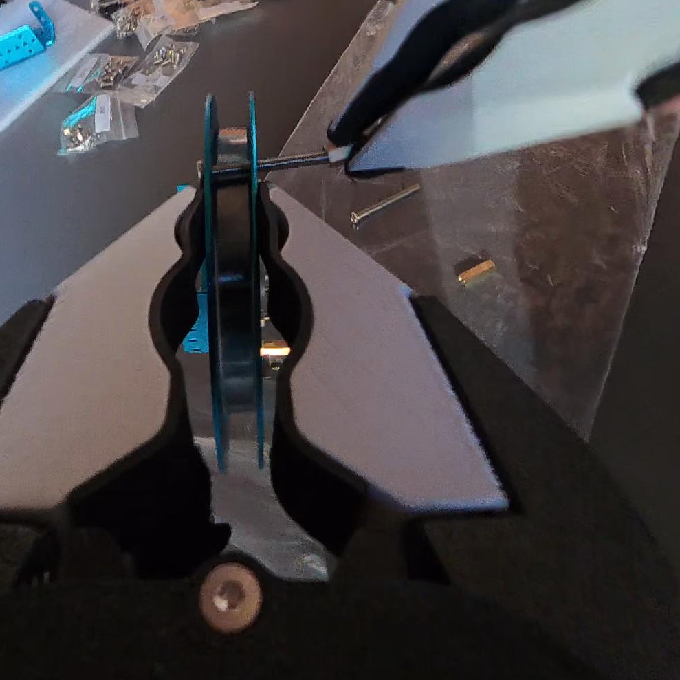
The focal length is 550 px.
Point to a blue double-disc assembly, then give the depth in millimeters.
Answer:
(236, 329), 136 millimeters

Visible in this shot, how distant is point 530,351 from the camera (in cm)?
24.4

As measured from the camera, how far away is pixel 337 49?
12.79 inches

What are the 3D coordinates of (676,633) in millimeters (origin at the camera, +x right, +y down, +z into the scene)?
(30, 26, 66)

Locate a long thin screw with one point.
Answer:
(293, 161)

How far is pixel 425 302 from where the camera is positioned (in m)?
0.099

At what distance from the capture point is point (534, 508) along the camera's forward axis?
0.073m

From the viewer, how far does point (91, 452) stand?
6.8cm

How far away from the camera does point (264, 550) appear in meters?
0.230

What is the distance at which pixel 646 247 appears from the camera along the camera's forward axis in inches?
9.97

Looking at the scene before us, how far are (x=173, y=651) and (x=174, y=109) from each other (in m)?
0.341

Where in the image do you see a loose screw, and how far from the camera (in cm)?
(386, 202), 27.8 cm

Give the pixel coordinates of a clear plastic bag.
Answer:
(507, 293)

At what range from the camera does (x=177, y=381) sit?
7.8cm

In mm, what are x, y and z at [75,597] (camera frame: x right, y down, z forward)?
(-25, 23, 53)
